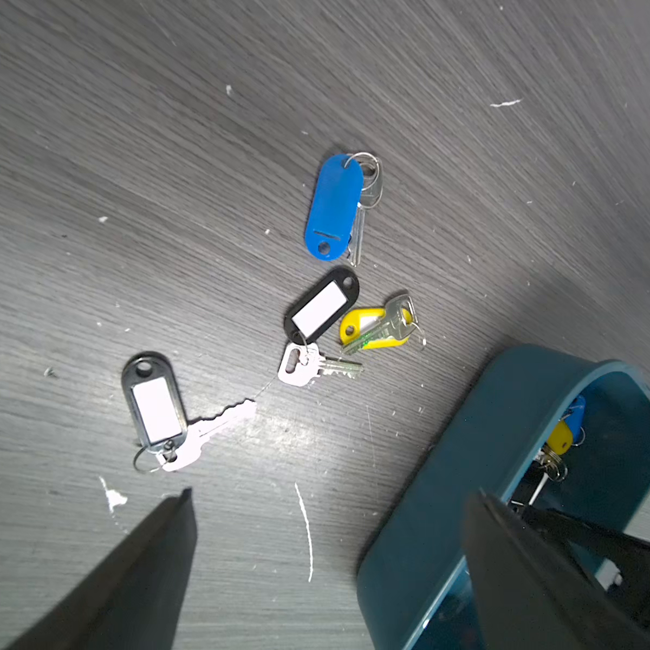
**Question:** how much do i slide the jaws over and up or down so they're lined up on the white label at (325, 303)
Report lengths in millimetres.
**Answer:** 3 to the right; 4 up

**Question:** Does reaching the yellow key at (358, 319) mean moving the hand left or right?
**Answer:** right

**Question:** Sideways, where's the silver key at (304, 364) compared to the fingertips (millimetres)?
**Answer:** 9 to the left

**Question:** What depth does the camera see the white label at (325, 303) at (millimetres)? Just the number.
**Answer:** 196

